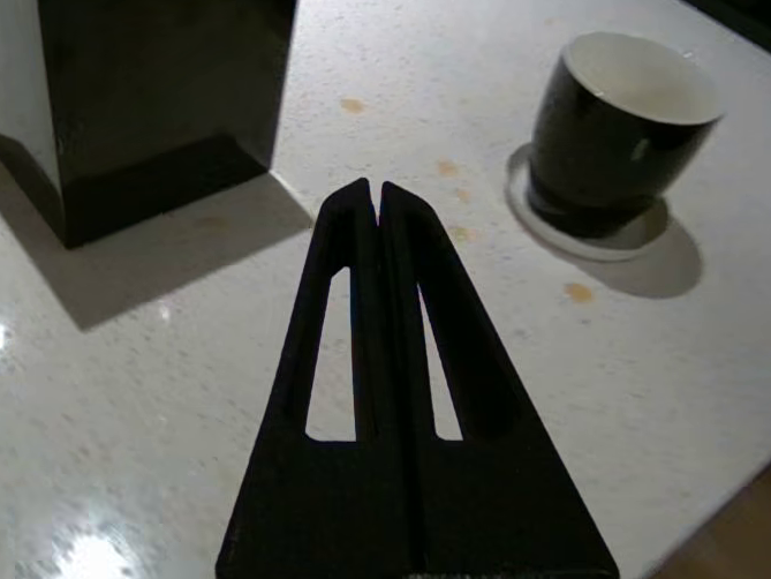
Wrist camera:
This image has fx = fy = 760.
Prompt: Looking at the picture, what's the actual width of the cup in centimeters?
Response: about 8.4 centimeters

